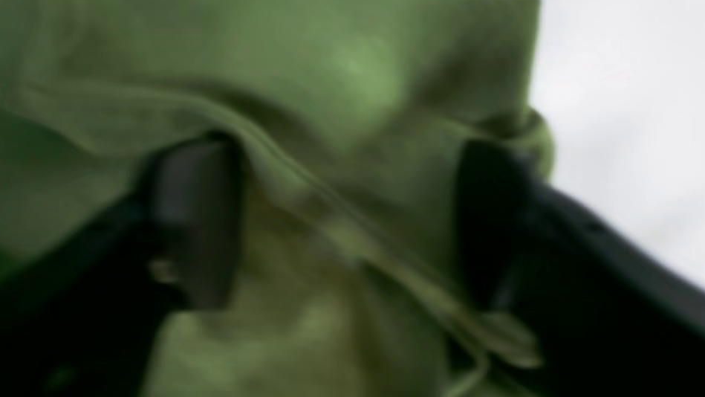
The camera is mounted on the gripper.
Is the point at (x=614, y=139) or the point at (x=1, y=230) the nearer one?
the point at (x=1, y=230)
Is the point at (x=62, y=120) or the point at (x=647, y=202) the nearer one?
the point at (x=62, y=120)
Is the point at (x=703, y=27) or the point at (x=12, y=236) the nearer one?
the point at (x=12, y=236)
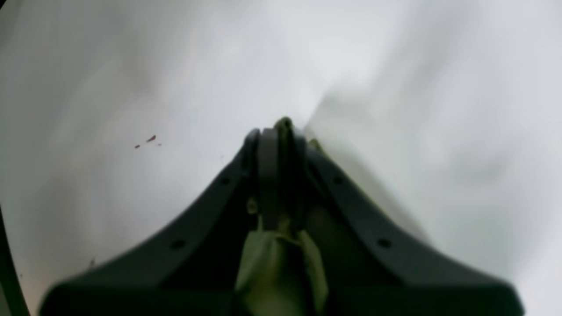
Is the point at (x=135, y=23) or the point at (x=239, y=98) the nearer one?
the point at (x=239, y=98)
Is the point at (x=273, y=30) or the point at (x=405, y=95) the nearer one?
the point at (x=405, y=95)
